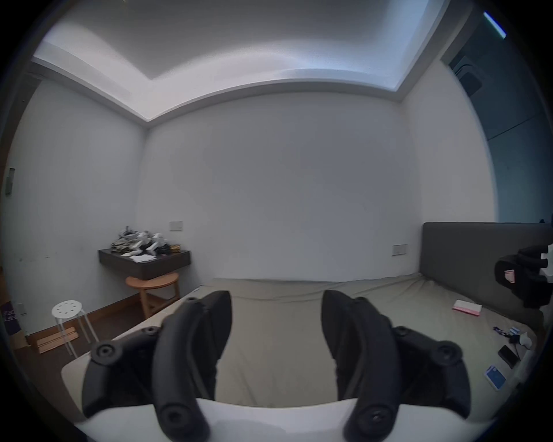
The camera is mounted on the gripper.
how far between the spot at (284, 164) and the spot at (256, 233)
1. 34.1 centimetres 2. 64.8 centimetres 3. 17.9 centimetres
2
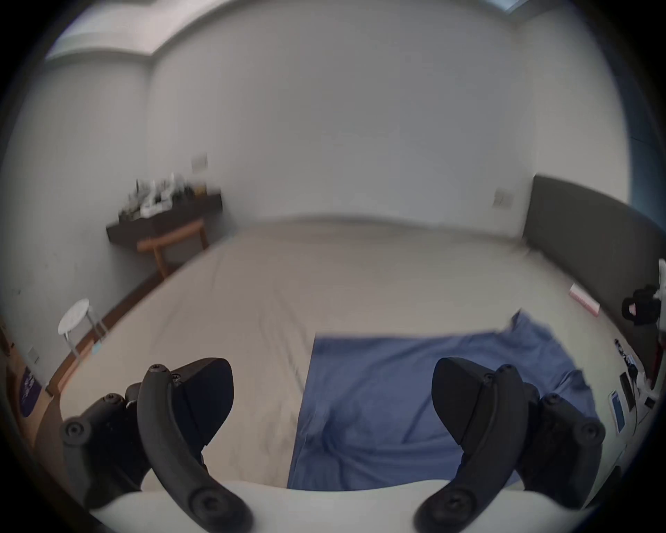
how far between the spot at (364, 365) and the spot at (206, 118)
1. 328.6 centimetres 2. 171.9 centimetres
2
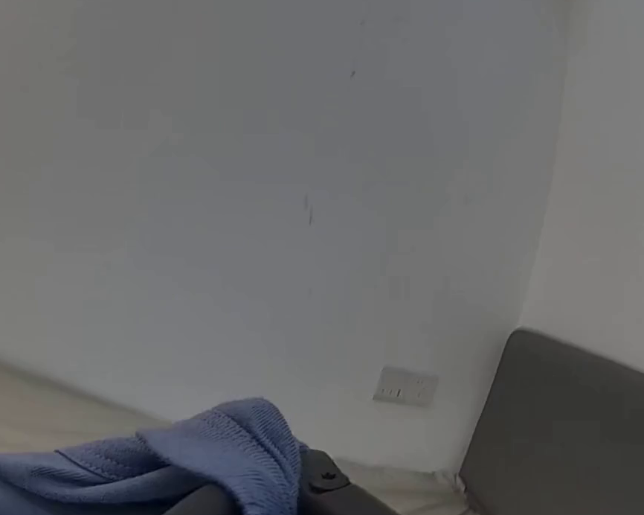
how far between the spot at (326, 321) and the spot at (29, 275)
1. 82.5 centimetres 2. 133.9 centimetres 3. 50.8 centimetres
1
